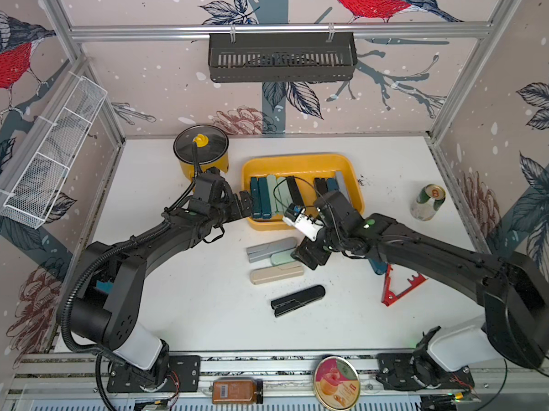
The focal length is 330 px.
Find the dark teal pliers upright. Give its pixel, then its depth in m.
(256, 182), 1.069 m
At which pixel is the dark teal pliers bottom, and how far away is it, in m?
(264, 184), 1.064 m
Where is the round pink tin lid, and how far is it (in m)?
(337, 383), 0.702 m
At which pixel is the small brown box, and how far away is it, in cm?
(225, 391), 69.1 cm
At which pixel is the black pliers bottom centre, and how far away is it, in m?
(280, 305), 0.827 m
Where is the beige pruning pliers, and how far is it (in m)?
(260, 275), 0.888 m
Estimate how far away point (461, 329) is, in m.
0.576
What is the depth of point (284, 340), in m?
0.819
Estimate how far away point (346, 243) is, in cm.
63.9
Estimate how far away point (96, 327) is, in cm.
44.4
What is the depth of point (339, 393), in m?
0.691
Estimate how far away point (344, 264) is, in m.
0.916
